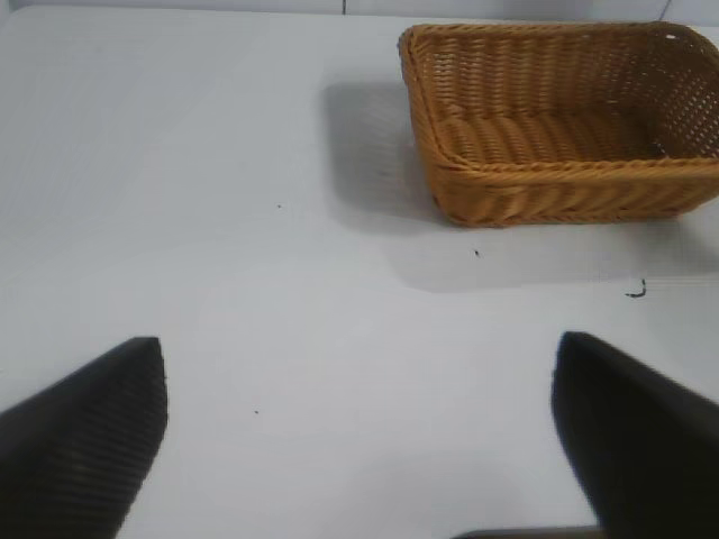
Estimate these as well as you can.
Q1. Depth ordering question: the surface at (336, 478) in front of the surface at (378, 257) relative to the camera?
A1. yes

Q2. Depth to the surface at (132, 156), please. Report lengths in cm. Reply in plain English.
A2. From where the picture was taken, the surface at (132, 156) is about 46 centimeters away.

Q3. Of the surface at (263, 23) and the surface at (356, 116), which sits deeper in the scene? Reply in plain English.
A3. Ranking the surface at (263, 23) and the surface at (356, 116) by depth, the farther comes out as the surface at (263, 23).

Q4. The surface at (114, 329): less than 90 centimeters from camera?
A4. yes

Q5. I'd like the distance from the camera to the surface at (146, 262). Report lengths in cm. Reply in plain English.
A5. The distance between the lens and the surface at (146, 262) is 40 centimeters.

